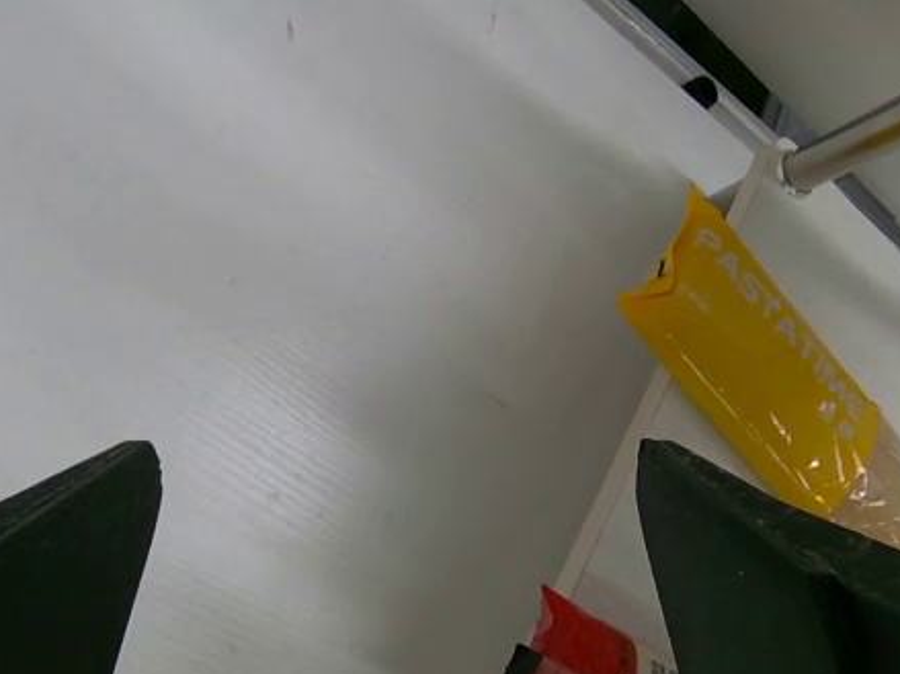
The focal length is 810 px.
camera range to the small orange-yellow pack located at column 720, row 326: 15 inches
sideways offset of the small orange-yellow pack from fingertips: 6 inches to the right
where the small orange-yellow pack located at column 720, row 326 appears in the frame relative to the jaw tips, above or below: above
